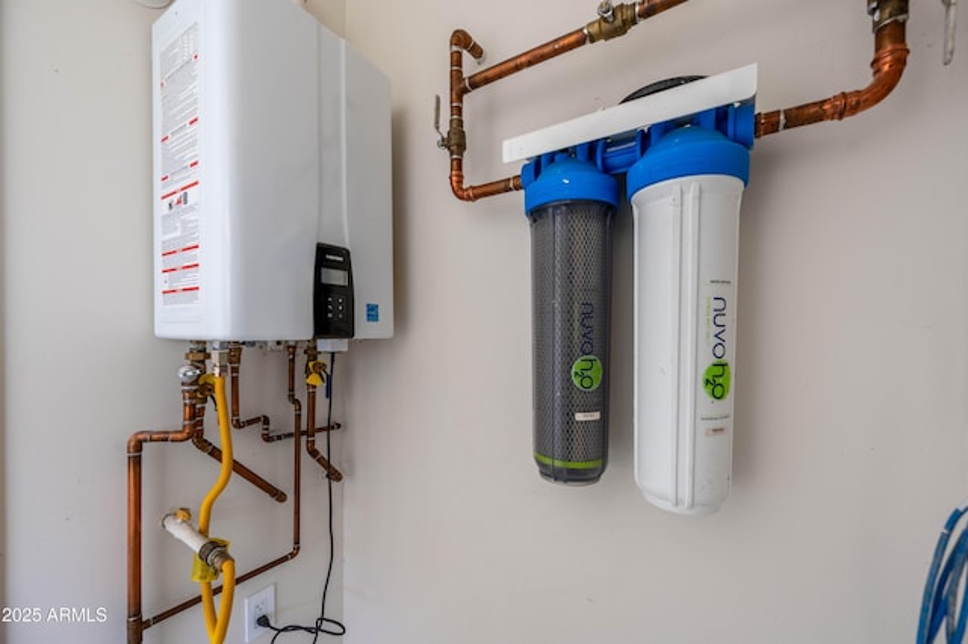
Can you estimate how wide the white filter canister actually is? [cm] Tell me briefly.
About 14.5cm.

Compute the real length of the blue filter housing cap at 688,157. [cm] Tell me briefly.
About 17.6cm.

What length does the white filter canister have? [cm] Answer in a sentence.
I'd say 50.3cm.

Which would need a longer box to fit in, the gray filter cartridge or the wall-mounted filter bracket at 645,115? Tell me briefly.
Looks like the gray filter cartridge.

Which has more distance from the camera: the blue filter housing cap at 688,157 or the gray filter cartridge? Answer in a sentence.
The gray filter cartridge lies farther out.

